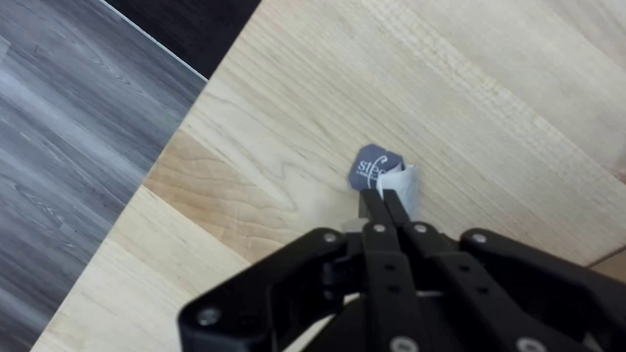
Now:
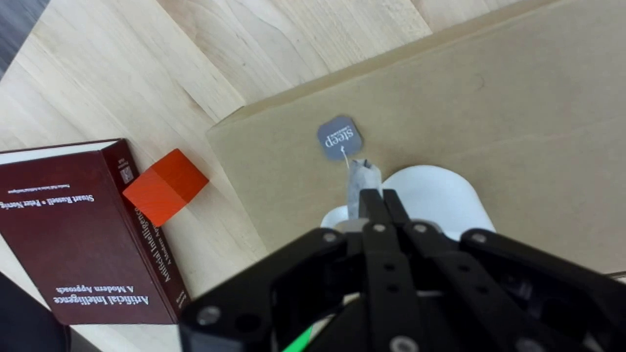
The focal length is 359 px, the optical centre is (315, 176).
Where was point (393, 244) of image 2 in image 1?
on the gripper
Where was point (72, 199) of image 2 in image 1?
out of view
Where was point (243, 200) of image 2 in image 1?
out of view
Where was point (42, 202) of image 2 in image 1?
out of view
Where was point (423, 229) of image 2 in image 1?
on the gripper
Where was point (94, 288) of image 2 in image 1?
out of view
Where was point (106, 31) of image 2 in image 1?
[164, 309]
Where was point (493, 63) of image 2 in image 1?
out of view
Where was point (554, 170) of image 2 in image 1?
out of view
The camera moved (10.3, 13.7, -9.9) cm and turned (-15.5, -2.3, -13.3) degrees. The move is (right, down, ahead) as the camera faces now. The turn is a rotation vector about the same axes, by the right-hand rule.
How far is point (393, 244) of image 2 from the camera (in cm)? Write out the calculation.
Same point in image 1: it moves with the camera, so can't triangulate
Depth ≈ 11.7 cm
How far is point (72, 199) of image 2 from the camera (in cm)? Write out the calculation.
Same point in image 1: out of view, so can't triangulate
Depth ≈ 39.5 cm
